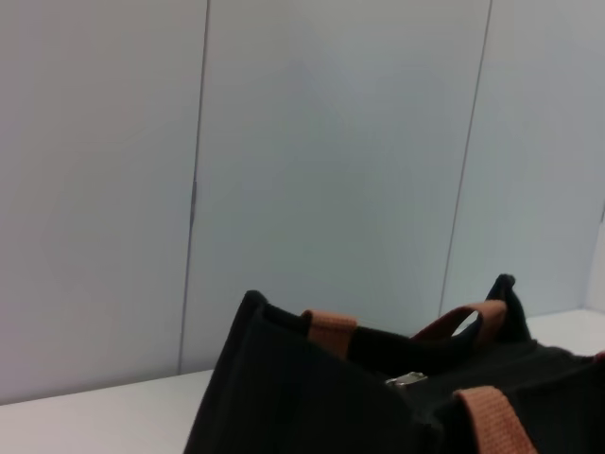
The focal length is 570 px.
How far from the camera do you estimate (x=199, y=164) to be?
57.6 centimetres

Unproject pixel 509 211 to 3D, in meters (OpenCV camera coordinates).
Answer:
(0.329, -0.029, 0.895)

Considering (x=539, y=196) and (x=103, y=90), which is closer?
(x=103, y=90)

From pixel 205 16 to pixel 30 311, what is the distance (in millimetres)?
313

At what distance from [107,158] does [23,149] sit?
0.07 meters

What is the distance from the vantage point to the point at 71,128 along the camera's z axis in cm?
50.1

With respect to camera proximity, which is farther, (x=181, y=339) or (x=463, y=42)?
(x=463, y=42)

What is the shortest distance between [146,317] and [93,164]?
0.17 meters

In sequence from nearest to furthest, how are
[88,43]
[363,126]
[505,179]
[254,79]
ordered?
[88,43], [254,79], [363,126], [505,179]

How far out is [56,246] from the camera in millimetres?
518

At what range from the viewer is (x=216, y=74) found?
0.56 metres

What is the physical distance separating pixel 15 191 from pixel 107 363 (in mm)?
192

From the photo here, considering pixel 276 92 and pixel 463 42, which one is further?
pixel 463 42

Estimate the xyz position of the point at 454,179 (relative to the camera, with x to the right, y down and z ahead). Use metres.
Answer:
(0.219, -0.071, 0.803)

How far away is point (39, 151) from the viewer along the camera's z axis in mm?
491

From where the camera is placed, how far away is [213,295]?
624mm

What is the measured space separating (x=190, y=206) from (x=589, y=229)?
0.79 m

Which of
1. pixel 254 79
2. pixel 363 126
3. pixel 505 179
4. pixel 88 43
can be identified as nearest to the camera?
pixel 88 43

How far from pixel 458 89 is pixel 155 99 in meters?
0.42

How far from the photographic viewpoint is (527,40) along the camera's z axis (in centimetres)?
82.5

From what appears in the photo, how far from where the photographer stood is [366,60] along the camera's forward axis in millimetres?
662

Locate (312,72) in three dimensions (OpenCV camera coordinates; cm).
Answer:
(1.7, -17.1, 62.4)

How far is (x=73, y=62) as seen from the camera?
1.604ft
